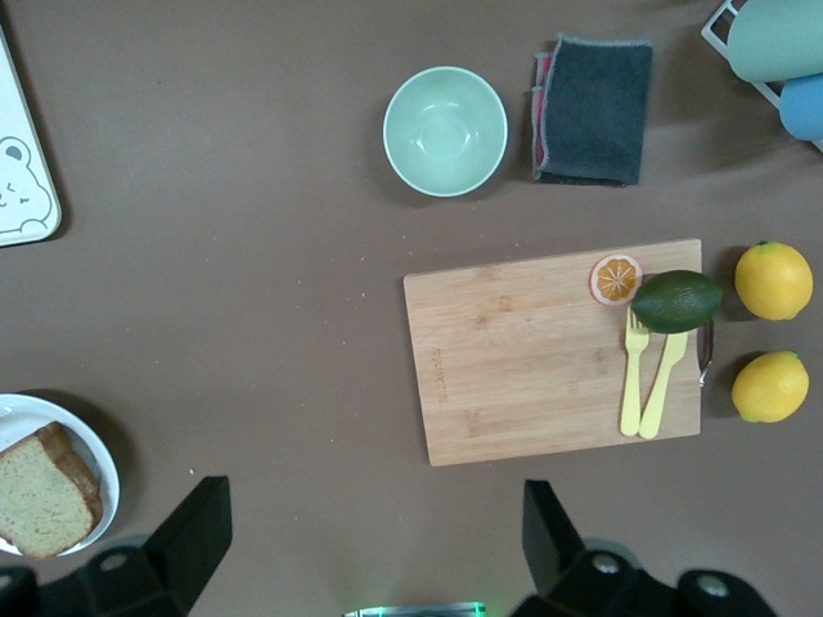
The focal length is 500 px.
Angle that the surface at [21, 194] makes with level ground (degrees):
1
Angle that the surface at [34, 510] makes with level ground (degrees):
10
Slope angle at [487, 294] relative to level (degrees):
0
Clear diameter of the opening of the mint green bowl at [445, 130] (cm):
11.0
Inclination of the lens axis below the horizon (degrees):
76
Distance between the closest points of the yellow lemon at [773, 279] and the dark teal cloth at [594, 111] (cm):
13.8
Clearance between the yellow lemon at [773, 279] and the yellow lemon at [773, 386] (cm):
4.4
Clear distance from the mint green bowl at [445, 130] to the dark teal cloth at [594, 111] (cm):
3.6
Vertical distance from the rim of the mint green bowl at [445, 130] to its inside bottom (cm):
3.8
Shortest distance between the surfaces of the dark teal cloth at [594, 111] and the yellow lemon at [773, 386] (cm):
24.3
